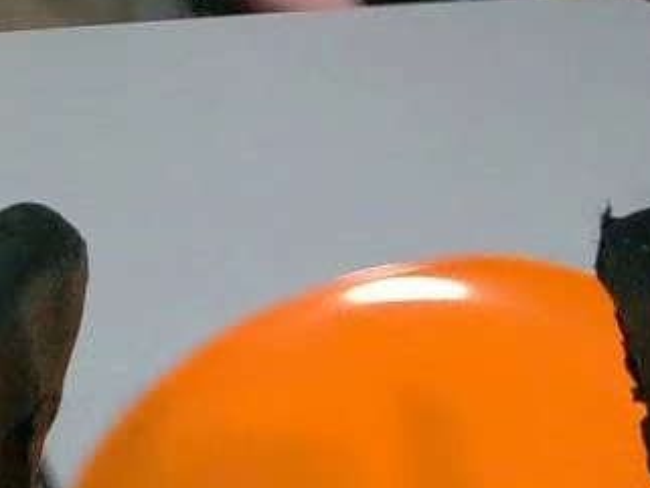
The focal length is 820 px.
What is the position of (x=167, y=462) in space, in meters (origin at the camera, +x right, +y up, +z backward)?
(-0.042, -0.057, -0.221)

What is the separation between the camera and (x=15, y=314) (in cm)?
7.6

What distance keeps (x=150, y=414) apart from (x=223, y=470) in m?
0.03

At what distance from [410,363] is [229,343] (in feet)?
0.20

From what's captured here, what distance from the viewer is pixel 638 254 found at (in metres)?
0.09

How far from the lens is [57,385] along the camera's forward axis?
0.09 metres

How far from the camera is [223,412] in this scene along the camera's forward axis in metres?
0.24

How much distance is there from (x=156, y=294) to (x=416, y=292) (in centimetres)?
9.2

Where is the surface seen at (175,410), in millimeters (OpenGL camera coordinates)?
(-42, -46, -234)

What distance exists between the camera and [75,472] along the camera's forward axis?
8.52 inches

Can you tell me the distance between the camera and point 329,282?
29.9cm

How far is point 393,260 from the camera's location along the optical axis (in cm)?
33.2

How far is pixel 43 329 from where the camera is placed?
8.4 centimetres

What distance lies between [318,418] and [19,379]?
17.9 centimetres

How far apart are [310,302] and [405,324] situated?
0.111ft

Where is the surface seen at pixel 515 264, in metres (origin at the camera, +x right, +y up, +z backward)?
(0.070, -0.007, -0.307)

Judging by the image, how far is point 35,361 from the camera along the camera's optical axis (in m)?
0.08
